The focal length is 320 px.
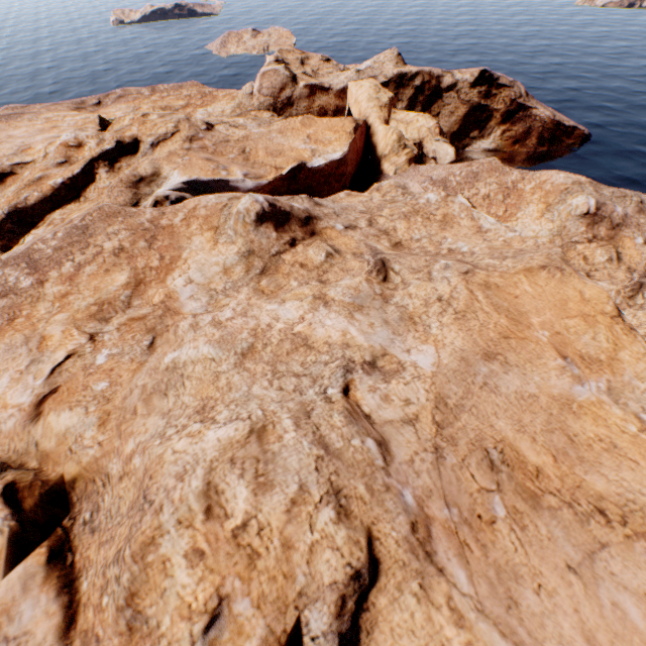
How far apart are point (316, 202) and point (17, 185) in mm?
27614

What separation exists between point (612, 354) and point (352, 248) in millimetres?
14590

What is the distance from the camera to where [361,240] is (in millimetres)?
22578

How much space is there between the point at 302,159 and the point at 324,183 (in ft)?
11.2

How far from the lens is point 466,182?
31641mm

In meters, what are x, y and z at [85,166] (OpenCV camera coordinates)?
(-22.29, -14.71, 30.28)

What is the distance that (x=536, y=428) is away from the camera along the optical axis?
12.7m

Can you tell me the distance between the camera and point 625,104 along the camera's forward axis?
62.3m

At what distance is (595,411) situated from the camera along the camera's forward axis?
13023mm

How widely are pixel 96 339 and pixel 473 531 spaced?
748 inches

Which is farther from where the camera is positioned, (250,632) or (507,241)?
(507,241)

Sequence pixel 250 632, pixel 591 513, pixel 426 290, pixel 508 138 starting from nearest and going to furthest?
pixel 250 632, pixel 591 513, pixel 426 290, pixel 508 138

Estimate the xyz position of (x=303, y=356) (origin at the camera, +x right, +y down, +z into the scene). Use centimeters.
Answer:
(-92, 158, 1507)

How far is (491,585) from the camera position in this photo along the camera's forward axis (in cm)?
930

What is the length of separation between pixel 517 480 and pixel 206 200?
25.0 metres

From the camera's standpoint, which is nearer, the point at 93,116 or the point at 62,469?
the point at 62,469

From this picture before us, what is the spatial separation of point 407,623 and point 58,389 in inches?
663

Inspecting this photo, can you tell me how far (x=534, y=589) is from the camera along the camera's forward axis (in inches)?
369

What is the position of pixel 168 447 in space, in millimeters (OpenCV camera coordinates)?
(-5483, 4411, 11430)

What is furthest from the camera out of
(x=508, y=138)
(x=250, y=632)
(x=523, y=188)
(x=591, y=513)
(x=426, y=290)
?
(x=508, y=138)

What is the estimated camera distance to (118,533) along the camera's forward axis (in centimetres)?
1040

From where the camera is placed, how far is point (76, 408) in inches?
562
